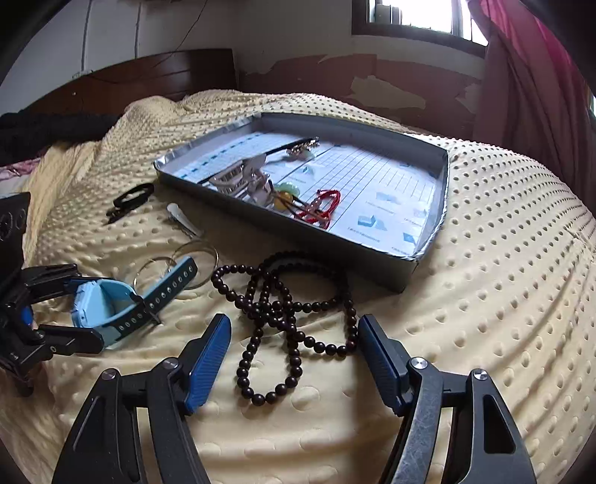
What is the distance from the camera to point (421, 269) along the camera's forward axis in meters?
0.153

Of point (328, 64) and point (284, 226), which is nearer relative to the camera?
point (284, 226)

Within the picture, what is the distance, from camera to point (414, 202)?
21.1 centimetres

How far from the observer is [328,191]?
21.8 centimetres

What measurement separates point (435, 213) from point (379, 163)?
0.407ft

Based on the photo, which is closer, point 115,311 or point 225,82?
point 115,311

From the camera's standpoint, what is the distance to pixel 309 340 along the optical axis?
0.108 metres

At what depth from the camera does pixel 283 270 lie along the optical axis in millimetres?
159

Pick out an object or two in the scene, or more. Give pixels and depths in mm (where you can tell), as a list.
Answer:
- wooden headboard (130, 79)
- tray (298, 237): 161 mm
- red bracelet (320, 208)
- watch (108, 304): 137 mm
- dark bead necklace (290, 309)

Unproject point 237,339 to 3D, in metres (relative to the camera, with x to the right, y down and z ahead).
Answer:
(-0.032, 0.045, 0.120)

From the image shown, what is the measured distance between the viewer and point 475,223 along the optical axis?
0.181 metres

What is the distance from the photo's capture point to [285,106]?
470 millimetres

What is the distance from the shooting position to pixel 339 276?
0.488 ft

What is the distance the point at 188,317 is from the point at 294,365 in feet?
0.250

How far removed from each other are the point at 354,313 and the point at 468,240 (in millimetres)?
144

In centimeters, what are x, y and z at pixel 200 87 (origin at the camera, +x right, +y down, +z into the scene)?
(-58.0, -106.2, 102.9)

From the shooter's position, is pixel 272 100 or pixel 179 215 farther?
pixel 272 100

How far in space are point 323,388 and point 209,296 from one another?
9.5 cm
